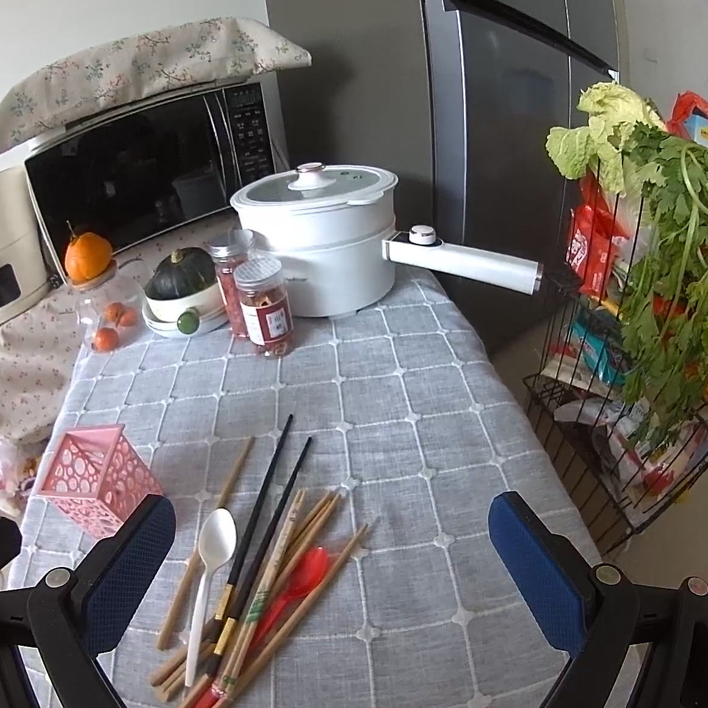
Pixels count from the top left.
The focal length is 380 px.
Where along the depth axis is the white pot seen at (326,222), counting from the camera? about 0.416 metres
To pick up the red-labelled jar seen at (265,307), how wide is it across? about 0.057 metres
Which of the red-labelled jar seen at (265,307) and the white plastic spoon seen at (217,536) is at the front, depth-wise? the white plastic spoon
